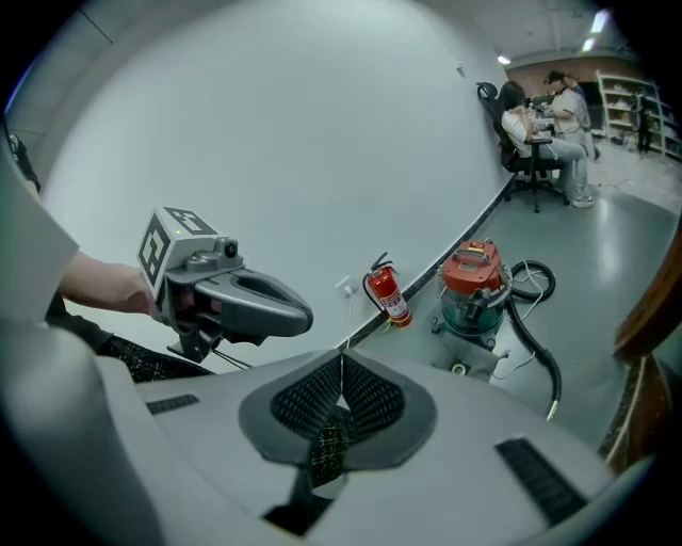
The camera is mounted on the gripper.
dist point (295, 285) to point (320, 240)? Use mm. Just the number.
243
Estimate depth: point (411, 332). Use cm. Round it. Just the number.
88
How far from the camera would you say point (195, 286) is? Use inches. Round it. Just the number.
4
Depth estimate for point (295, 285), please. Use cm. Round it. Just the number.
75
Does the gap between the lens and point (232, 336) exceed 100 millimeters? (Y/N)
Y
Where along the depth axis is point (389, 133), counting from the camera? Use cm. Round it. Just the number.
64
